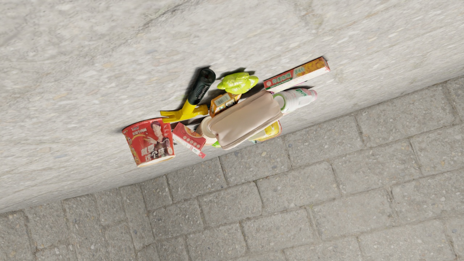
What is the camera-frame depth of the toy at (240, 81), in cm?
72.5
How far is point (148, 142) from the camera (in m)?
0.871
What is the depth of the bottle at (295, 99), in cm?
107.0
